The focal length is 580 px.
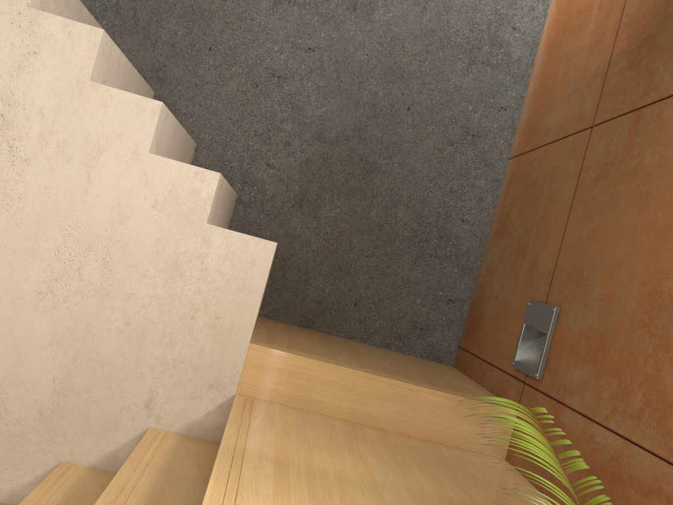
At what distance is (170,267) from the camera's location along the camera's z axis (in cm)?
199

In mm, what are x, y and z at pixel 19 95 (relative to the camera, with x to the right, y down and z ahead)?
(-1056, -524, 1941)

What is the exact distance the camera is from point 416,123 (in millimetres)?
2884

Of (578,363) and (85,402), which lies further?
(85,402)

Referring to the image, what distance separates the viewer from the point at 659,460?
1367mm

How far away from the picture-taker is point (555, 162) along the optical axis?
2.37 meters

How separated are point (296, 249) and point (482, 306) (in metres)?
0.92

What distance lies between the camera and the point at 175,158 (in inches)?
94.9

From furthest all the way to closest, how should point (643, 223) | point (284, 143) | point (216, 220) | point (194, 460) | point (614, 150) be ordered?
point (284, 143) > point (216, 220) > point (614, 150) > point (194, 460) > point (643, 223)

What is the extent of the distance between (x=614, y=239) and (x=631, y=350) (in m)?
0.39

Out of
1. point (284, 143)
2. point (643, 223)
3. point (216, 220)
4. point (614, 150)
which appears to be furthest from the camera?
point (284, 143)

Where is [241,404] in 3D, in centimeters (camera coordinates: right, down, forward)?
(-31, 50, 190)

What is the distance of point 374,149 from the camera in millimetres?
2866

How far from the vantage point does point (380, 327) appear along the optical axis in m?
2.87

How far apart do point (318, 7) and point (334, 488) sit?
2268 millimetres

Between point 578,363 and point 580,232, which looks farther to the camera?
point 580,232

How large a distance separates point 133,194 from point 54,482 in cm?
94

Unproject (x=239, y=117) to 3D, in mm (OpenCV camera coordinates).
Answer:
(-466, -649, 2800)

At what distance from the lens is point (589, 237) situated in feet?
6.39

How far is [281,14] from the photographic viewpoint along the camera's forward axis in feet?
9.24

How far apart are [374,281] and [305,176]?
62 centimetres

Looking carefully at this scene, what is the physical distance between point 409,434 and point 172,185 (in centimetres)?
120

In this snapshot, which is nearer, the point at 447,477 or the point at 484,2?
the point at 447,477
